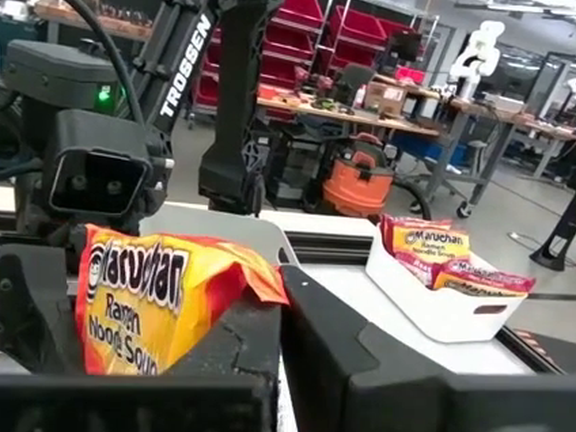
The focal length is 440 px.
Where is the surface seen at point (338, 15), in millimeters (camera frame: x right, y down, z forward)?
(501, -2029, 4496)

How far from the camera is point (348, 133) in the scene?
3.455 m

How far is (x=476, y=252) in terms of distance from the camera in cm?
350.6

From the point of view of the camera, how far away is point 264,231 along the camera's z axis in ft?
1.940

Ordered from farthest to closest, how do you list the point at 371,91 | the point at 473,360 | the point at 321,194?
the point at 371,91 → the point at 321,194 → the point at 473,360

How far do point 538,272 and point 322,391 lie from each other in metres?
3.854

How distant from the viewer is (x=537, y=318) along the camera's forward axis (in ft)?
9.084

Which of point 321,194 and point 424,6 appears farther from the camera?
point 424,6

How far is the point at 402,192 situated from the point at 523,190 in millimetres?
2230

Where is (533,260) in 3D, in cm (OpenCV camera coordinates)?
(188.3, 34.1, 366.9)

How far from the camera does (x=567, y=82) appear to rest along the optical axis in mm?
5025

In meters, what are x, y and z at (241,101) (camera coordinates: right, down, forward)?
(-0.056, -0.135, 0.513)

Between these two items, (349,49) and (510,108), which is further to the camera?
(349,49)

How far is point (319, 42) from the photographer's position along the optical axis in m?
4.481

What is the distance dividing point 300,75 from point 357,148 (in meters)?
0.759

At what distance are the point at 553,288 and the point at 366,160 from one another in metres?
1.554

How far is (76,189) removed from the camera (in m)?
0.214

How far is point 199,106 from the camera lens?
11.739 ft

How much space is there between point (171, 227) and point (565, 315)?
303.3cm

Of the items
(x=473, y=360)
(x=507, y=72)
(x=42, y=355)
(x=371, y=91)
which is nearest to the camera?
(x=42, y=355)

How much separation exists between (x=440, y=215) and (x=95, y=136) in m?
4.038

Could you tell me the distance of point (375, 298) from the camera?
2.170ft
